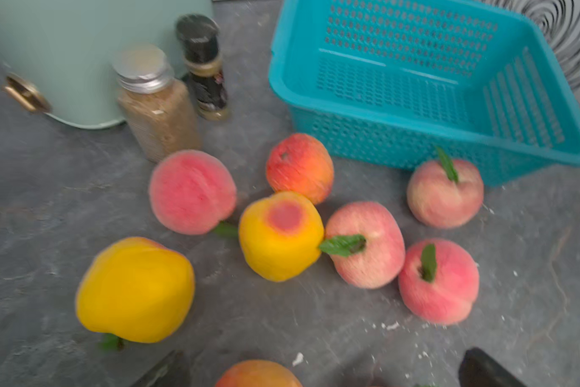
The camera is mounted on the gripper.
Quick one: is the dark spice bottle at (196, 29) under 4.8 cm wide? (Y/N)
Y

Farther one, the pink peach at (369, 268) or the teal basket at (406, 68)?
The teal basket

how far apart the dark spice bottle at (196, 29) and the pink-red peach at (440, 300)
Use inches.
12.9 in

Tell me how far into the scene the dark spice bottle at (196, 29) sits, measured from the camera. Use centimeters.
27.8 cm

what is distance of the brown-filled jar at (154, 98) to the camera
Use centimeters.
24.8 cm

